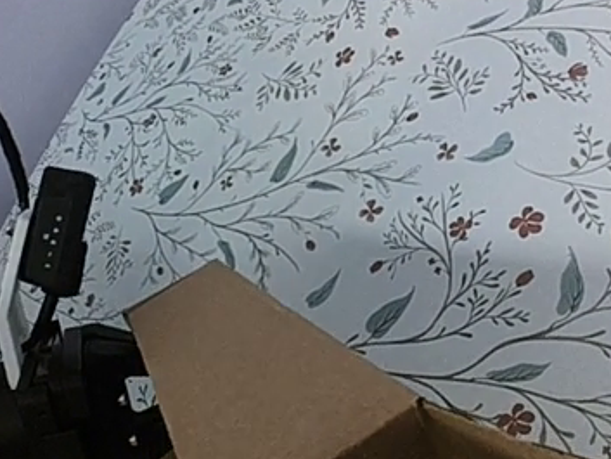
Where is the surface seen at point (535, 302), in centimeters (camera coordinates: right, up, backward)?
(10.6, -3.4, -25.8)

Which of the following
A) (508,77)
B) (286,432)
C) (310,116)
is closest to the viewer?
(286,432)

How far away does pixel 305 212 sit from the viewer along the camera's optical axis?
14.36 inches

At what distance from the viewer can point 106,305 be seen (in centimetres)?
43.7

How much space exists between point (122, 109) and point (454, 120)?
0.371m

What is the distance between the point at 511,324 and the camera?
260 mm

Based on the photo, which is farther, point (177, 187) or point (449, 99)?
point (177, 187)

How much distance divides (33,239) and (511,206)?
22.4cm

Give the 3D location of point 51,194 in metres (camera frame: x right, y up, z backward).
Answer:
(-0.104, 0.013, -0.227)

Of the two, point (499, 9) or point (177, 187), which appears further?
point (177, 187)

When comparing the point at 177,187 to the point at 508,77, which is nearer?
the point at 508,77

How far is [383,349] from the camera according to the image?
0.292m

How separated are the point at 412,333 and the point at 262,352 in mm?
141

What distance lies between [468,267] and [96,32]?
623 millimetres

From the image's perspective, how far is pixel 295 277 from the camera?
1.132 feet

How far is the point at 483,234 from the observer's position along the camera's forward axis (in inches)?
11.38

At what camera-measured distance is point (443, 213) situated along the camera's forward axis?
1.011 feet

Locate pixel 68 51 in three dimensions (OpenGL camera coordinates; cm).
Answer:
(-30.3, 22.8, -69.0)

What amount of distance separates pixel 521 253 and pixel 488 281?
0.068 feet

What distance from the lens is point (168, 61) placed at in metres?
0.566

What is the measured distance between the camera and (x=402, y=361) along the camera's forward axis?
11.13 inches

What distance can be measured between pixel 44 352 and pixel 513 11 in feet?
1.074

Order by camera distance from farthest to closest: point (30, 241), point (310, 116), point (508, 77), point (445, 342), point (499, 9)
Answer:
point (310, 116) → point (499, 9) → point (508, 77) → point (445, 342) → point (30, 241)
